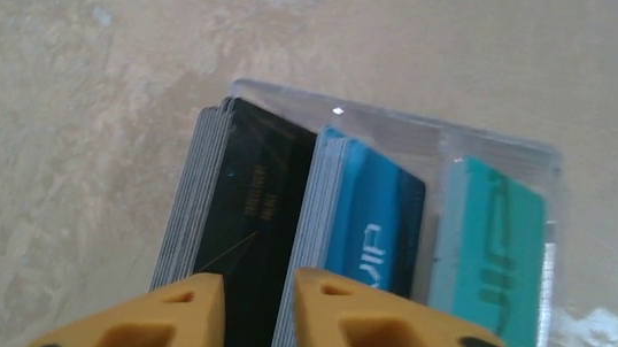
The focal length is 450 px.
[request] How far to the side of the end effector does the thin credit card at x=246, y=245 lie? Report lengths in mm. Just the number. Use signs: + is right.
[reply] -2
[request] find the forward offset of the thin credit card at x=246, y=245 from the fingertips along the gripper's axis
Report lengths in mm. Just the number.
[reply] 30
